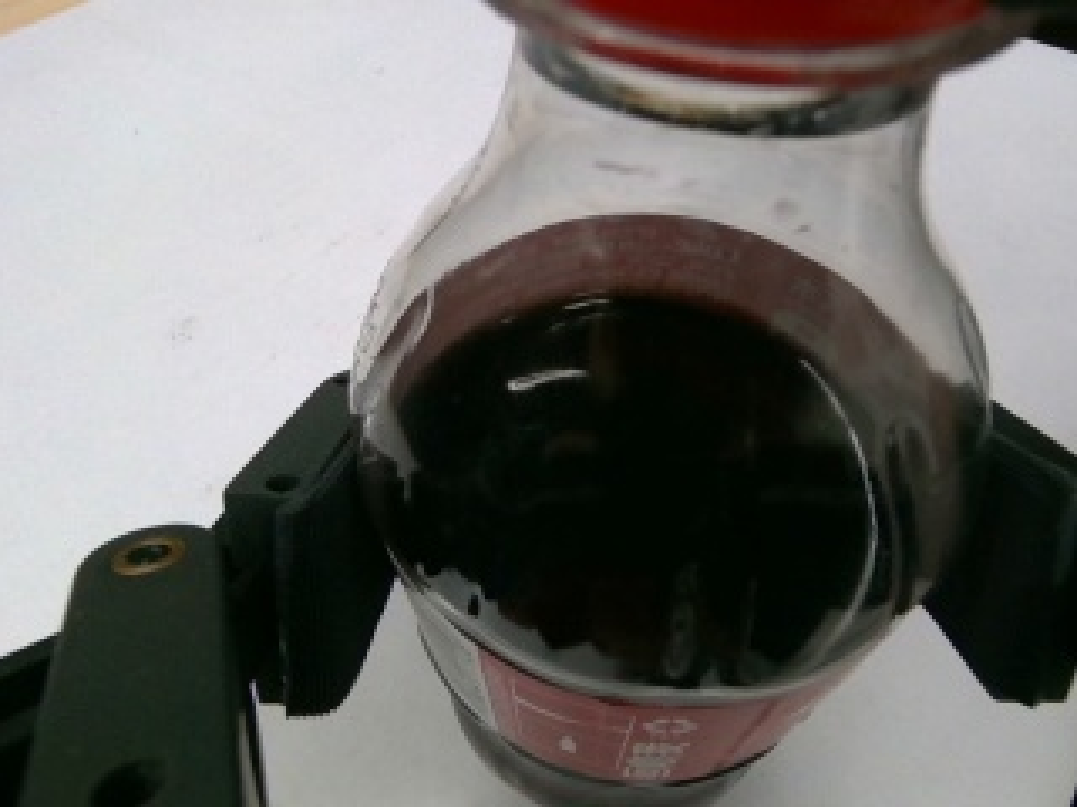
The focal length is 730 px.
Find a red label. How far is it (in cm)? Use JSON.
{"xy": [604, 738], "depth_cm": 8.1}
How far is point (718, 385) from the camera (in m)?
0.066
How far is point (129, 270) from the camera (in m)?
0.256
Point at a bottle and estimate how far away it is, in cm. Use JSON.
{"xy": [668, 395], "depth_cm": 6.6}
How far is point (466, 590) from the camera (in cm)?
7.4
